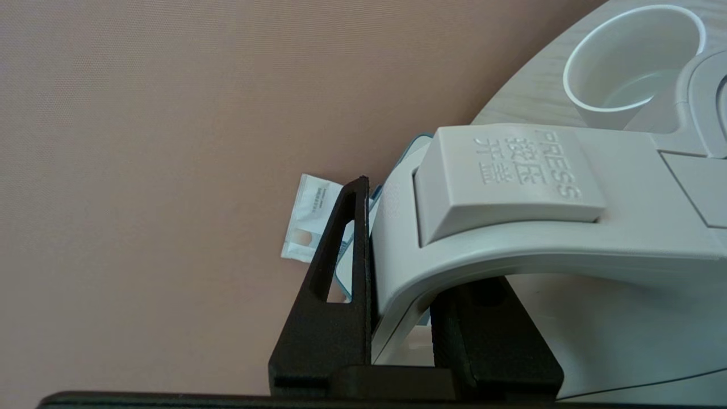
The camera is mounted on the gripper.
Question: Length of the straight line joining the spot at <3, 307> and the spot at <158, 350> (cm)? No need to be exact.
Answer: roughly 15 centimetres

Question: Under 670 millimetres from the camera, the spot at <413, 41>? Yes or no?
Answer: yes

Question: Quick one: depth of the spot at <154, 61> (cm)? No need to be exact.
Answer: roughly 28 centimetres

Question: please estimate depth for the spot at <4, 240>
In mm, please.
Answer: roughly 299 millimetres

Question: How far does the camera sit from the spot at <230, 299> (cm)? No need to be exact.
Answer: roughly 43 centimetres

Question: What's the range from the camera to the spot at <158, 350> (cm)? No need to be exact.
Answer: roughly 42 centimetres

